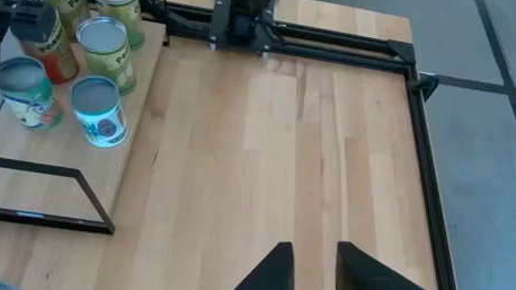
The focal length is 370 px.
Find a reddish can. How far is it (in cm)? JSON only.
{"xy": [53, 52], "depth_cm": 53.4}
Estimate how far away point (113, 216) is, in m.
0.55
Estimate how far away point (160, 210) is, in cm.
57.1
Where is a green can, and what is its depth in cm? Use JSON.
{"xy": [100, 31], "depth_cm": 52.4}
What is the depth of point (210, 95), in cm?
68.6
